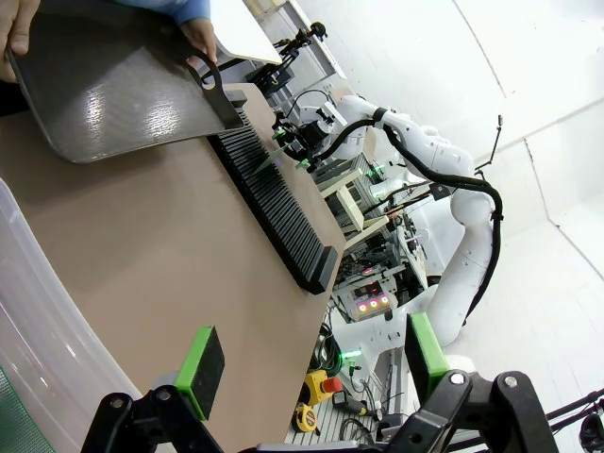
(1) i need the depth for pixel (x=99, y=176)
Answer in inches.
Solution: about 15.2 inches
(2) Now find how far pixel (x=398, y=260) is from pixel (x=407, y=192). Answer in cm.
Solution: about 63.6 centimetres
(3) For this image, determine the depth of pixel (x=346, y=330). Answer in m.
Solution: about 0.999 metres
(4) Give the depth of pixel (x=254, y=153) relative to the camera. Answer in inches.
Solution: about 29.9 inches
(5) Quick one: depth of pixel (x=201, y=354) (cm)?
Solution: about 12.3 centimetres
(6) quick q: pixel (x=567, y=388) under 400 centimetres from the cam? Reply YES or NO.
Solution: YES
